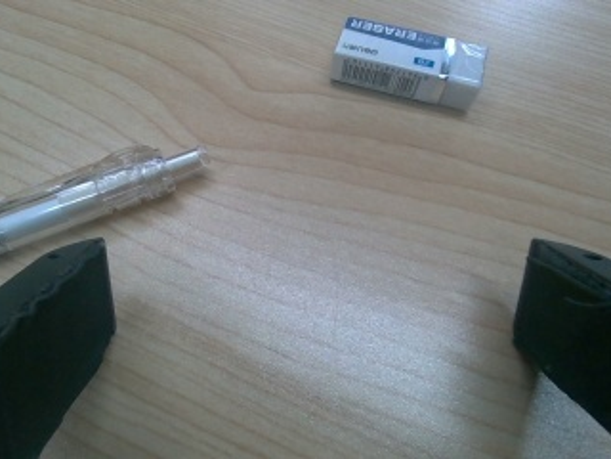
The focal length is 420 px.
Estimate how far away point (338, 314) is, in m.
0.099
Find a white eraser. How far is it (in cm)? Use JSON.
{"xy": [400, 62], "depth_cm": 12.0}
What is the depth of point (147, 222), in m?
0.110
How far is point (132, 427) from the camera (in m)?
0.089
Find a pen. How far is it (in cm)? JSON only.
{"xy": [134, 176], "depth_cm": 10.5}
